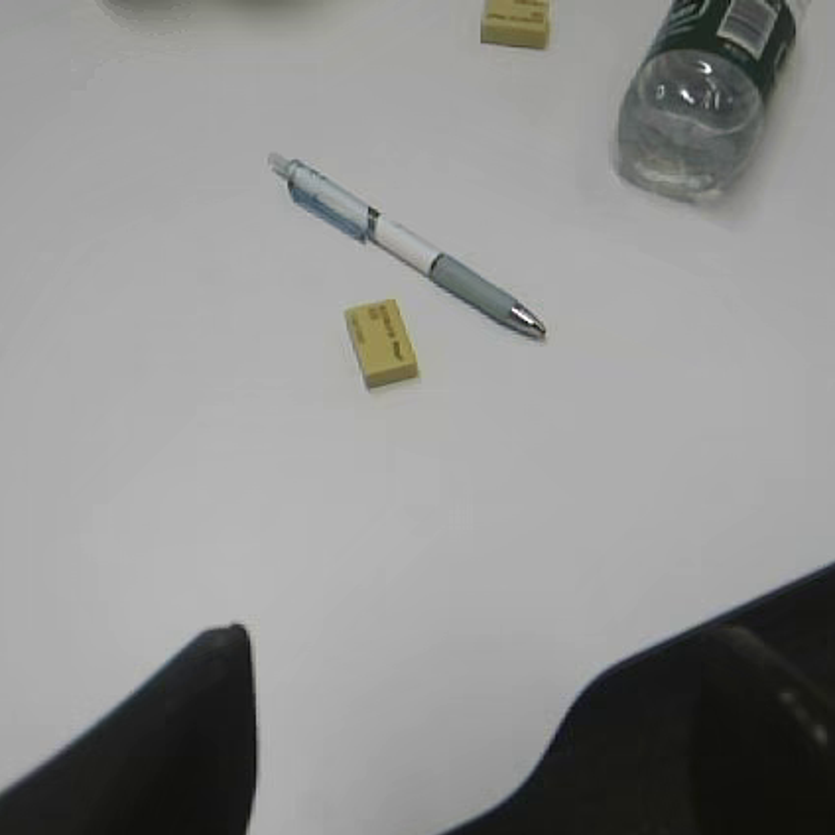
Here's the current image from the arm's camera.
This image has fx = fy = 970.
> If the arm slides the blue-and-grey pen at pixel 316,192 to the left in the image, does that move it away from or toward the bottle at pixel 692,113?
away from
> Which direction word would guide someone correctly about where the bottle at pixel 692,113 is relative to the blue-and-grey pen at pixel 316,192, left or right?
right
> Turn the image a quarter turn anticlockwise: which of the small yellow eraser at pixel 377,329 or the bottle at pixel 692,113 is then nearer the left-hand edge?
the bottle
